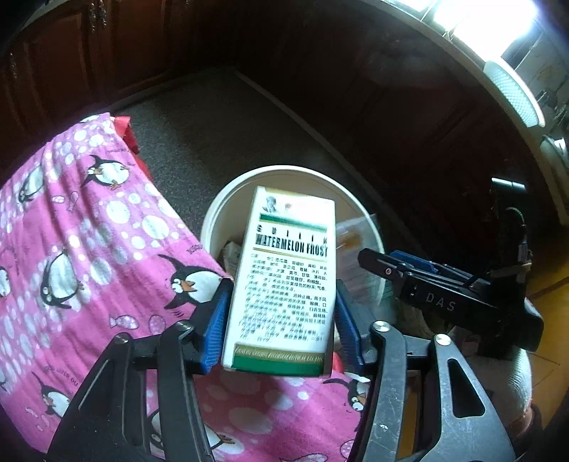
> I'm wondering how far pixel (294,172) is from pixel (434,260). [centimeters]
98.3cm
> Checking: how far is pixel (259,201) from my camera right now? [centimeters]
11.7cm
> Would you say pixel (153,332) sits under 5cm away from the camera? Answer yes or no.
no
> Please compare pixel (294,172) and pixel (434,260) and say which is nearer to the camera.
pixel (294,172)
